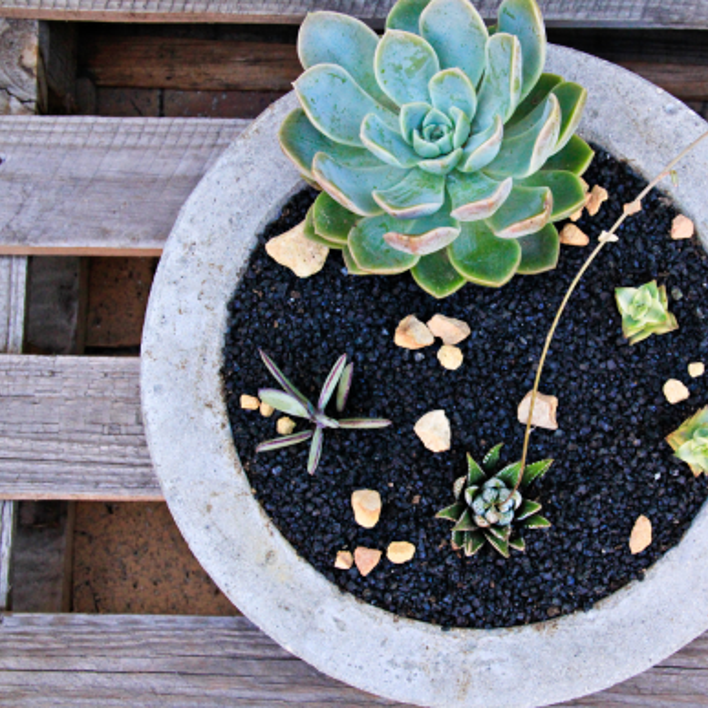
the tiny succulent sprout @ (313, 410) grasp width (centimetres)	6.4
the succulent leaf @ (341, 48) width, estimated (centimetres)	3.3
